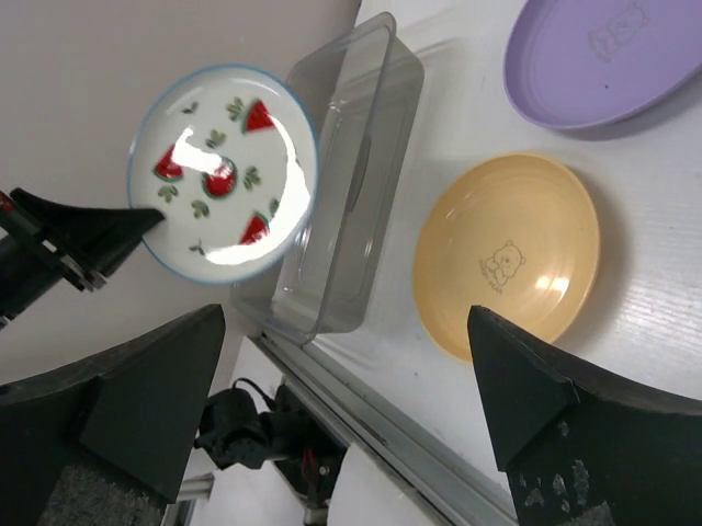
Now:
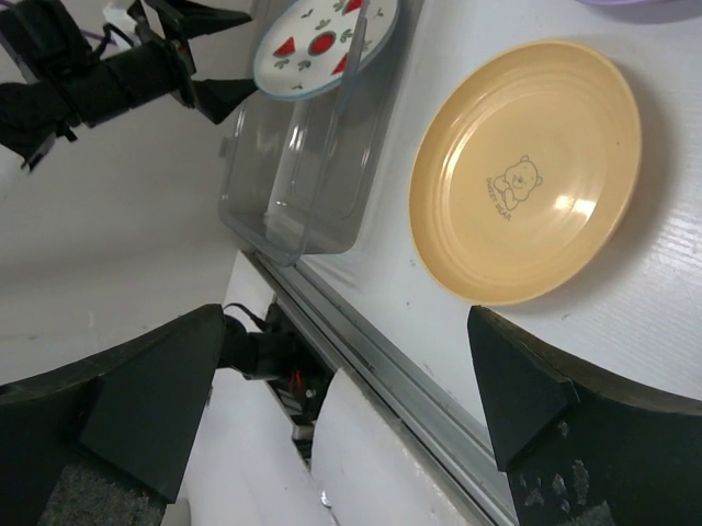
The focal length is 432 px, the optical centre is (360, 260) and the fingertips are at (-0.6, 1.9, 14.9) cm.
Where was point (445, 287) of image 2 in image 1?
[450, 354]
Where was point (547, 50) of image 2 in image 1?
[517, 160]
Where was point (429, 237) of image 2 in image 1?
[432, 310]
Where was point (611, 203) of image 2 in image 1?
[582, 275]
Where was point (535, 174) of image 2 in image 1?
[519, 255]
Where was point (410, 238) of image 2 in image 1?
[415, 312]
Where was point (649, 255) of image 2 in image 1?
[619, 316]
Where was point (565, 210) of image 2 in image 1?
[547, 284]
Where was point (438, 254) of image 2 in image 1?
[441, 326]
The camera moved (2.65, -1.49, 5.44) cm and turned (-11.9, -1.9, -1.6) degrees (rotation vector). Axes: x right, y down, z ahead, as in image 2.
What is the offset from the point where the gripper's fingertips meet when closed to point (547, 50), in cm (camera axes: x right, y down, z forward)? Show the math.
In image 1: (517, 160)
Lens distortion: small, but there's too little parallax to triangulate reliably
Estimated depth: about 30.6 cm
Right of the camera: about 13.4 cm
Down from the camera: about -15.0 cm
From the fingertips = (right, down, depth) - fingertips = (13.4, -15.0, 30.6) - (-0.6, 1.9, 14.9) = (14.0, -16.9, 15.7) cm
Between the fingers? no
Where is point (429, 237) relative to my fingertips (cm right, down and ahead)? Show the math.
In image 1: (432, 310)
Lens distortion: small
Corrected for the turn = (432, 310) rotated by (11.9, 1.9, 1.6) degrees = (446, 222)
Parallax in x = 446 - 429 = 17 px
Pixels from centre = 446 - 360 = 86 px
Depth = (focal length * move right - pixels from centre * move ahead) / parallax = (432 * 2.65 - 86 * 5.44) / 17 = (1144.8 - 467.84) / 17 = 676.96 / 17 = 39.8 cm
Right of the camera = (x - centre x) * depth / focal length = (429 - 360) * 39.8 / 432 = 6.4 cm
Down from the camera = (y - centre y) * depth / focal length = (237 - 260) * 39.8 / 432 = -2.1 cm
From the fingertips = (right, down, depth) - fingertips = (6.4, -2.1, 39.8) - (-0.6, 1.9, 14.9) = (7.0, -4.0, 24.9) cm
Between the fingers? no
